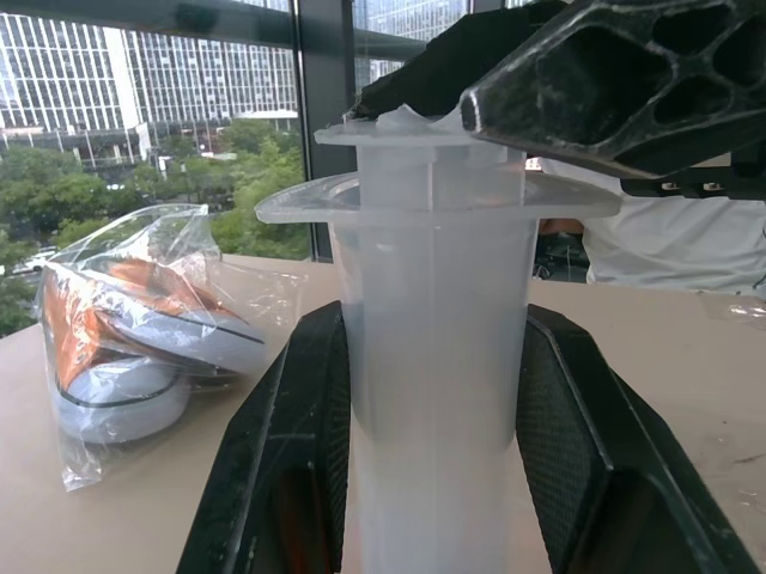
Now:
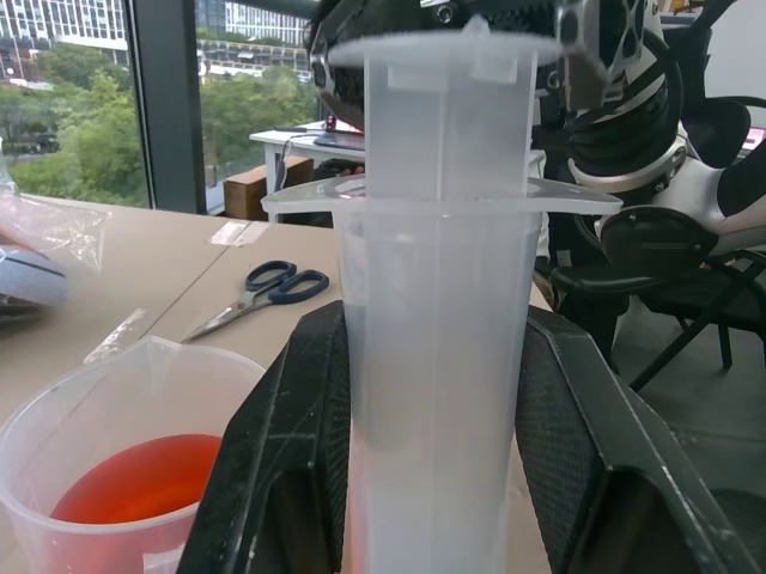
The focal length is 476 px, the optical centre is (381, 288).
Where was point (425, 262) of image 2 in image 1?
moved
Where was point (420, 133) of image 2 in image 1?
moved
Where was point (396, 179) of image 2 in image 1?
moved
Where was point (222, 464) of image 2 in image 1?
on the gripper
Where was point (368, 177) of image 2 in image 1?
moved
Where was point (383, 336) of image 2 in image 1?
moved
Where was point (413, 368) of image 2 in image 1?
moved
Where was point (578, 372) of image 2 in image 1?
on the gripper
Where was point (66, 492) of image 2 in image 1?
out of view
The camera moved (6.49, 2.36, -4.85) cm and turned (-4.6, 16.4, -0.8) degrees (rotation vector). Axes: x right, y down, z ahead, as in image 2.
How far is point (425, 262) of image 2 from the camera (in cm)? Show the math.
Match in image 1: it moved, so can't triangulate
Depth ≈ 7.7 cm
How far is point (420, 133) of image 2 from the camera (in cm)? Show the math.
Match in image 1: it moved, so can't triangulate
Depth ≈ 7.4 cm
